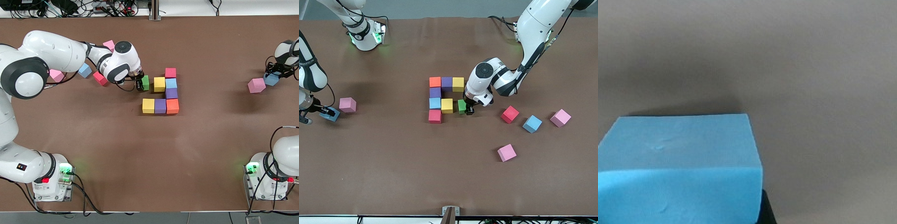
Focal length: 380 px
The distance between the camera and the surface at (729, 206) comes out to 12.7 centimeters.
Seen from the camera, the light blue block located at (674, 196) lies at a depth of 12.4 centimeters.
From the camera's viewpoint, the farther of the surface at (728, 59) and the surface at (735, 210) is the surface at (728, 59).
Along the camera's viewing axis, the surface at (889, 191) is 19.4 centimeters out.
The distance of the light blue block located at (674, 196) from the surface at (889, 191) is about 11.5 centimeters.
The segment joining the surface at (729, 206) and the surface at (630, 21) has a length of 9.0 centimeters.
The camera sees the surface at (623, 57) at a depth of 16.5 centimeters.
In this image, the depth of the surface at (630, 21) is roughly 16.0 centimeters.
